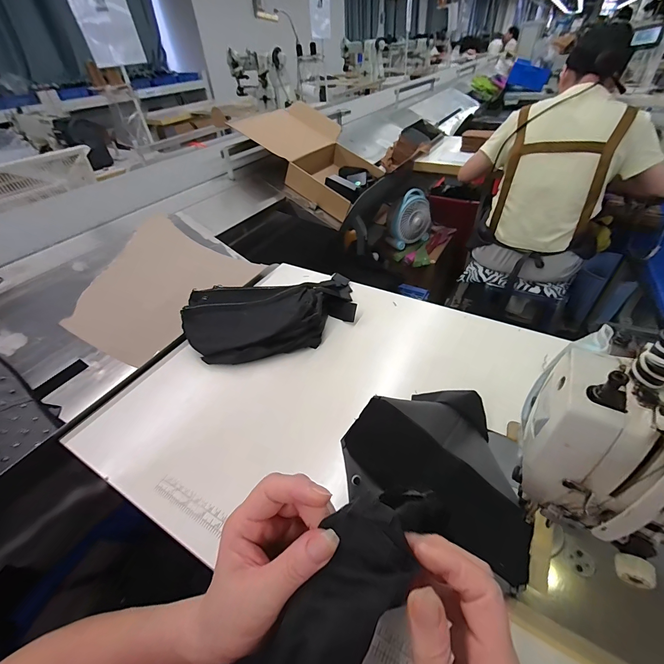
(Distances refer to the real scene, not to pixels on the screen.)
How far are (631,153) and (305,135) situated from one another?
111.4 centimetres

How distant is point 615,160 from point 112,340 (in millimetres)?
1495

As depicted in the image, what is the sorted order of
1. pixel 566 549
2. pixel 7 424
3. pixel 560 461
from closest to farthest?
pixel 560 461 → pixel 566 549 → pixel 7 424

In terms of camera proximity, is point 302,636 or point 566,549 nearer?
point 302,636

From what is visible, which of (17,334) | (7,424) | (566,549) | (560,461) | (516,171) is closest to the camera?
(560,461)

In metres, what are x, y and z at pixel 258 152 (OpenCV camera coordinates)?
(-0.261, -0.639, 1.157)

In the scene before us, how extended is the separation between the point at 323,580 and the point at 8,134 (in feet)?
7.948

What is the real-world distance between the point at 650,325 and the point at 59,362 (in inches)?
92.73

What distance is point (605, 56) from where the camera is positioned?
0.991 metres

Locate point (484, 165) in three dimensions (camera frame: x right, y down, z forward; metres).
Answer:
(0.567, -0.619, 1.206)

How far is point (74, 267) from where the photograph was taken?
707mm

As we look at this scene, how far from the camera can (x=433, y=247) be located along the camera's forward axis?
5.342 feet

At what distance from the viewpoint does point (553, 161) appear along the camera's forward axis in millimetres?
1036

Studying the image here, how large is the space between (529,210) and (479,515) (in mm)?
1089

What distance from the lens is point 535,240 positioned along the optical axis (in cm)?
110.8

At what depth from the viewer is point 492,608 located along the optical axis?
0.589ft

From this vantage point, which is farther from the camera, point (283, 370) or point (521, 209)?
point (521, 209)

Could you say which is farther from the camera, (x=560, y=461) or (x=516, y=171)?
(x=516, y=171)

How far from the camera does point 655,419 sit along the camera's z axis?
18.9 centimetres

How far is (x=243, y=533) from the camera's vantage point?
0.212 meters

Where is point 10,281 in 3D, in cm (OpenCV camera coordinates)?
(-63.3, -10.0, 64.0)

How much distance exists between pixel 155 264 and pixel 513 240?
1135 millimetres

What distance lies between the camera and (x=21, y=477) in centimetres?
42.2
